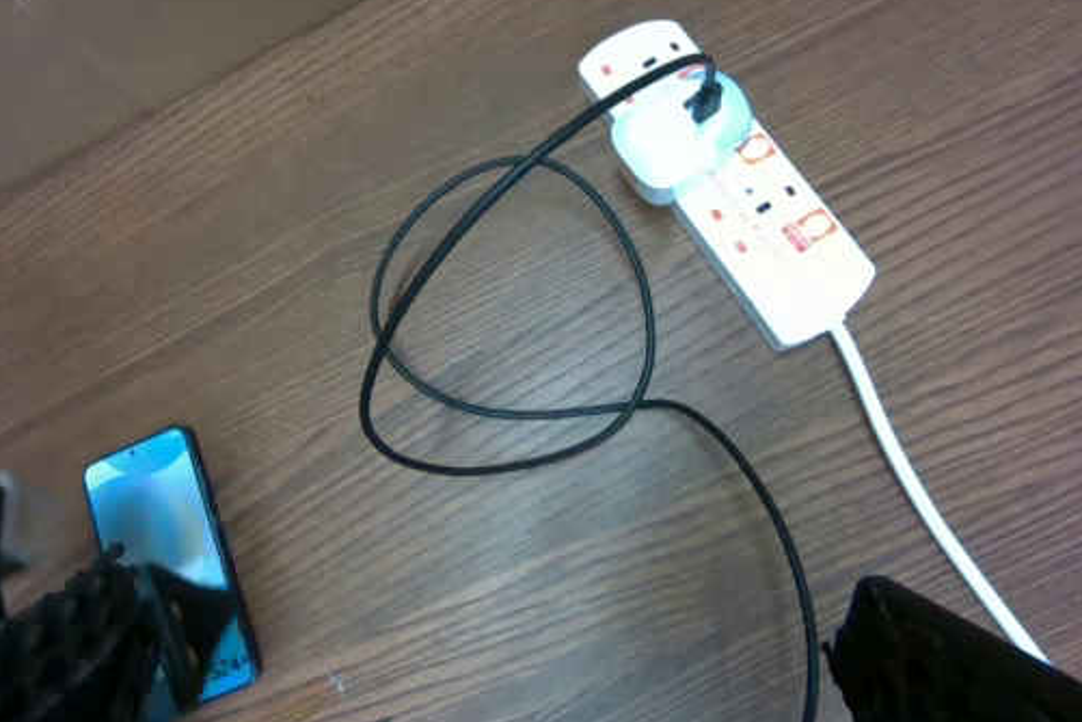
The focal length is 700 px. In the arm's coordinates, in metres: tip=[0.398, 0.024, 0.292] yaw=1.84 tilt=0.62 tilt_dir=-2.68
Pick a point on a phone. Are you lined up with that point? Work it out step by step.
Phone: at (147, 483)
Where the gripper would land, going straight down: (584, 511)
Error right in the image ~ -0.262 m
Error up in the image ~ 0.013 m
Image right, in the arm's axes = (cos(yaw), sin(yaw)) = (cos(1.84), sin(1.84)) = (-0.266, 0.964)
Image up, in the arm's axes = (-sin(yaw), cos(yaw)) = (-0.964, -0.266)
Move = error right * image right + error up * image up = -0.262 * (-0.266, 0.964) + 0.013 * (-0.964, -0.266) = (0.057, -0.256) m
New position = tip + move = (0.398, 0.024) + (0.057, -0.256) = (0.455, -0.232) m
Distance to move = sqrt(0.057**2 + (-0.256)**2) = 0.262 m
Lined up (within 0.02 m)? 0.262 >= 0.02, so no
